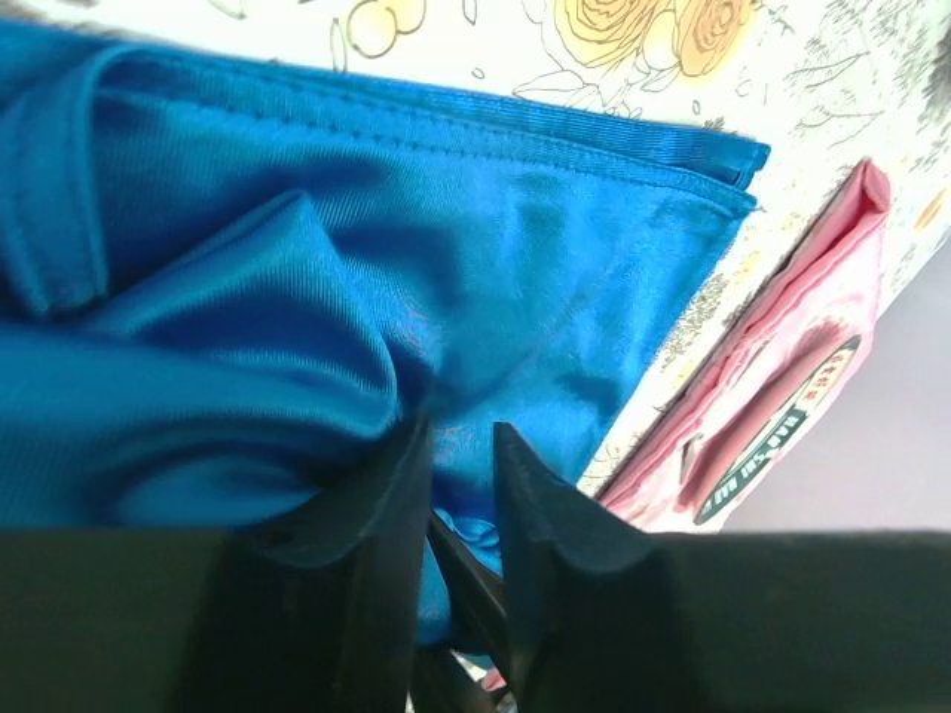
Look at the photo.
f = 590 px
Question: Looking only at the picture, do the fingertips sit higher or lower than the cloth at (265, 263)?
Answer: In the picture, the fingertips appear lower than the cloth at (265, 263).

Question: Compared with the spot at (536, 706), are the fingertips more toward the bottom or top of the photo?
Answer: The fingertips are closer to the top edge than the spot at (536, 706).

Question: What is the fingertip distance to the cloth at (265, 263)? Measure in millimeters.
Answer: The fingertips are 76 mm from the cloth at (265, 263).

